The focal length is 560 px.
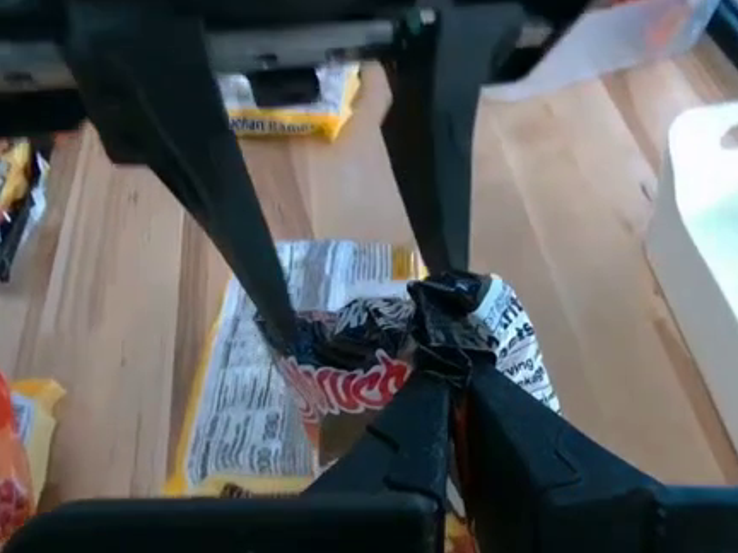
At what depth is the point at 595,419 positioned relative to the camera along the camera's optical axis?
26.7 cm

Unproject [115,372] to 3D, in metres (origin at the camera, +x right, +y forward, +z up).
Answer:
(-0.145, 0.326, -0.056)

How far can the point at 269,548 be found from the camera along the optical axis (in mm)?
36

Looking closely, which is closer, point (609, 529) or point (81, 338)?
point (609, 529)

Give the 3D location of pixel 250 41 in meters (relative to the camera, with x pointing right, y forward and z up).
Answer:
(-0.032, 0.152, 0.063)

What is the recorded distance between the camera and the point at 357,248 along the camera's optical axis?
0.27 metres

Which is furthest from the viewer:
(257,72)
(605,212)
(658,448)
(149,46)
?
(605,212)

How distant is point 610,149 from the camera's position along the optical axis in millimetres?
363

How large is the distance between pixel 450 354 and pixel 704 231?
27.5cm

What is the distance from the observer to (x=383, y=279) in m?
0.26

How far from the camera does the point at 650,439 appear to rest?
25.7 cm

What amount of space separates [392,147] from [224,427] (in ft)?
0.44

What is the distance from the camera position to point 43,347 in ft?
1.13

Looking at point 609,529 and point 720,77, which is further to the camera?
point 720,77

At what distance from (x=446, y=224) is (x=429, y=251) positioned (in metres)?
0.01

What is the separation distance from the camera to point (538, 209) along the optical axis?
1.130 ft

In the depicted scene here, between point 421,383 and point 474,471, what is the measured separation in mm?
16

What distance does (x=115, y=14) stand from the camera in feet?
0.41

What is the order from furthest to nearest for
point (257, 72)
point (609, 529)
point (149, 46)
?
point (257, 72), point (149, 46), point (609, 529)

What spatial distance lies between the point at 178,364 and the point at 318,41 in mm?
222

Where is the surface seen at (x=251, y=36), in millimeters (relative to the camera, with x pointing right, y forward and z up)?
(-31, 152, 64)

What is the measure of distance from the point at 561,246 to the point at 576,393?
93mm

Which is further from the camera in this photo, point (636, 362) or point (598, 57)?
point (598, 57)
